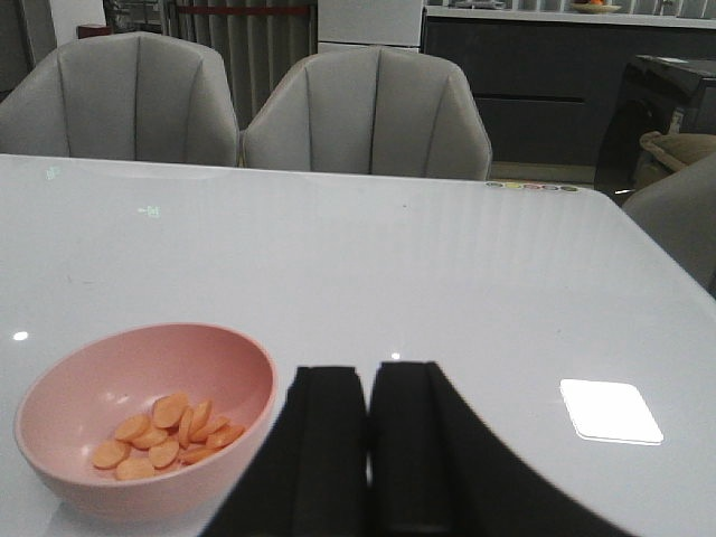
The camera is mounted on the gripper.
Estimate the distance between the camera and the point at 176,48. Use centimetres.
113.3

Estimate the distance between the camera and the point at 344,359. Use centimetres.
43.3

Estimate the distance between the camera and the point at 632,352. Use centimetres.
45.9

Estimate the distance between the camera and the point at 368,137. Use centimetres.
113.9

